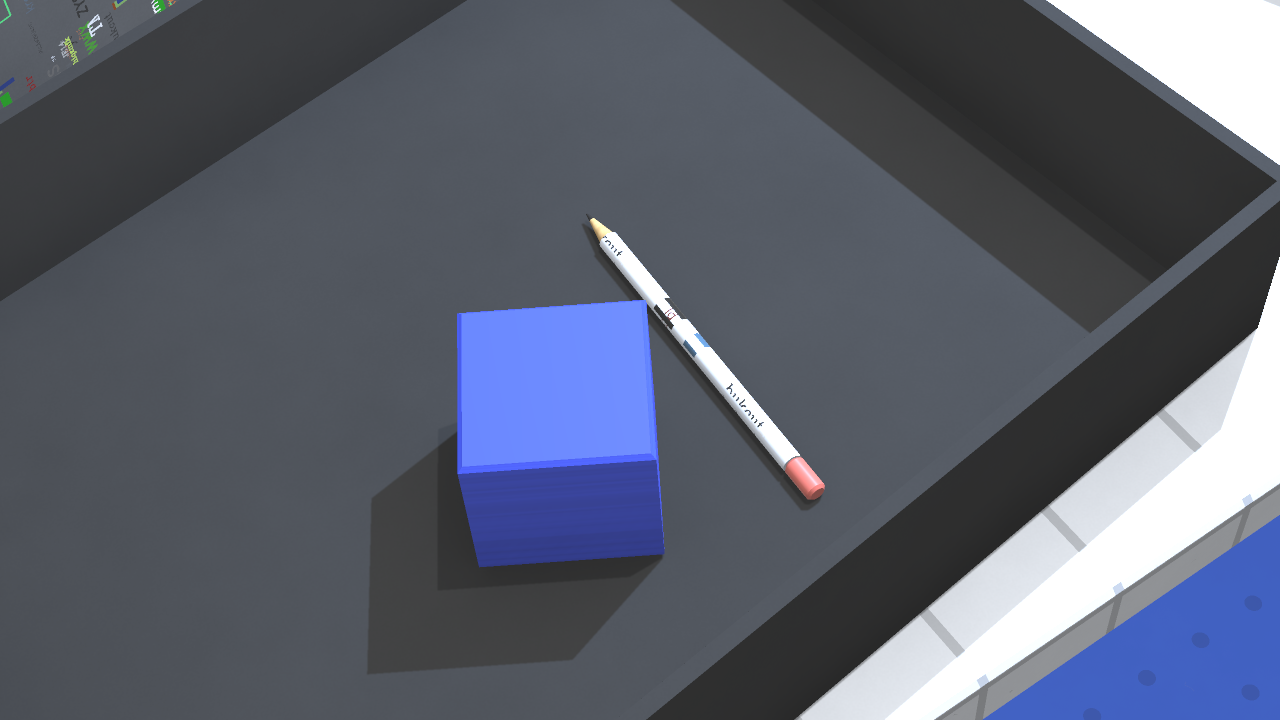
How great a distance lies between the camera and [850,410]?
2.290 feet

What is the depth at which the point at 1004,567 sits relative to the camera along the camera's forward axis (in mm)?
666

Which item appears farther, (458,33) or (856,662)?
(458,33)

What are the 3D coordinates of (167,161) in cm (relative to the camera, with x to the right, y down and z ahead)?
(-16.4, -6.9, 75.5)

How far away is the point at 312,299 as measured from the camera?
2.411ft

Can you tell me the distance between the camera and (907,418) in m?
0.695

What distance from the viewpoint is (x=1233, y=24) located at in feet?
2.586

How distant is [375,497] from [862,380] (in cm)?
16.1

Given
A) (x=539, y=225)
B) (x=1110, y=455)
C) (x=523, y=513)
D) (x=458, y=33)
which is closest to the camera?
(x=523, y=513)

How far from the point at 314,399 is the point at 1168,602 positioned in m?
1.057

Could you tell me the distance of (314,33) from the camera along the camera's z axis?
0.765 meters

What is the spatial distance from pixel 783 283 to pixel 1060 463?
119 mm

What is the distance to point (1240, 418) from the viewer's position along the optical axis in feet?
2.271

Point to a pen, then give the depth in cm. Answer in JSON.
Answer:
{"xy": [709, 363], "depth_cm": 70.3}

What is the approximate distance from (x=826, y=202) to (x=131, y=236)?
9.49 inches

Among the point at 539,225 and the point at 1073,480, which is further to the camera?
the point at 539,225

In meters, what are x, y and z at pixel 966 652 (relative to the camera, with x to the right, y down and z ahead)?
(0.098, 0.087, 0.650)

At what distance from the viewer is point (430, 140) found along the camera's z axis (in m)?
0.773
